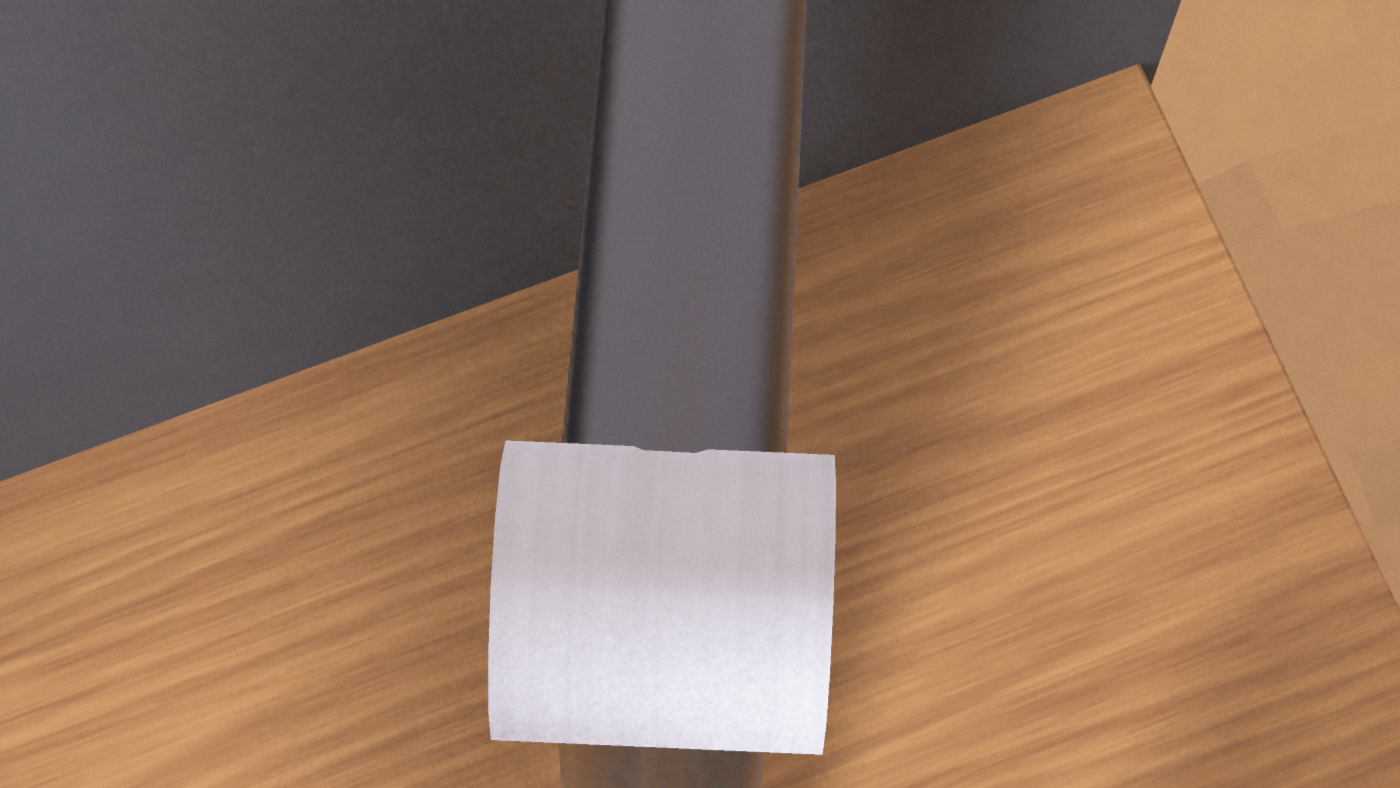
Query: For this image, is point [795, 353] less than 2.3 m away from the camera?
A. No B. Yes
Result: B.
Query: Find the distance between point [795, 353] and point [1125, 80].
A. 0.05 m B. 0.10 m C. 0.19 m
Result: C.
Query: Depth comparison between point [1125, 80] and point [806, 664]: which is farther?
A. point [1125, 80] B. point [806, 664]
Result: A.
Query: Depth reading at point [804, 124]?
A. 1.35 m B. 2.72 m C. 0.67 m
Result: A.
